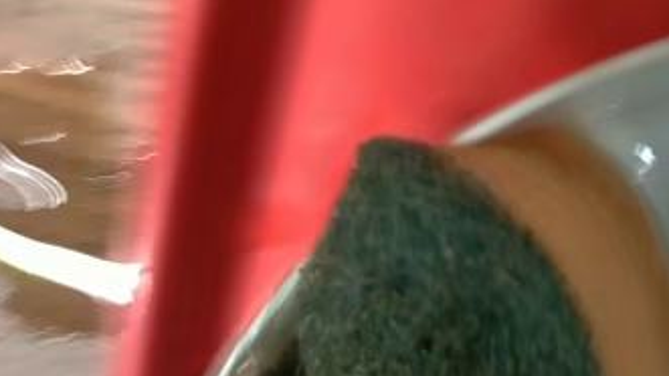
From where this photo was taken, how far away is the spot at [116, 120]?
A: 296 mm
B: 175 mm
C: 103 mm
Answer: C
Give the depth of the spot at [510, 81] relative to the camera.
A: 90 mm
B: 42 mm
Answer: A
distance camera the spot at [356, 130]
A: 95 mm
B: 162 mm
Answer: A
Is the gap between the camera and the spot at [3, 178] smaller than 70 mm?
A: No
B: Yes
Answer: A
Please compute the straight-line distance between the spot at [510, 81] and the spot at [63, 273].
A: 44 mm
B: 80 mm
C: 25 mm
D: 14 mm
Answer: B
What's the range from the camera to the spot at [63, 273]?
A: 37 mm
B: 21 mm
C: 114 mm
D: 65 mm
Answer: C
